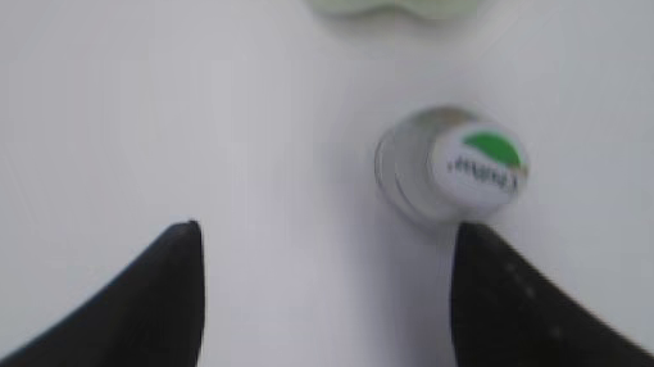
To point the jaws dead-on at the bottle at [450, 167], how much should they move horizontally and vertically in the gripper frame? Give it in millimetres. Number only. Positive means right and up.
[44, -25]
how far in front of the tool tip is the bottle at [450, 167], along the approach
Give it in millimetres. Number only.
97
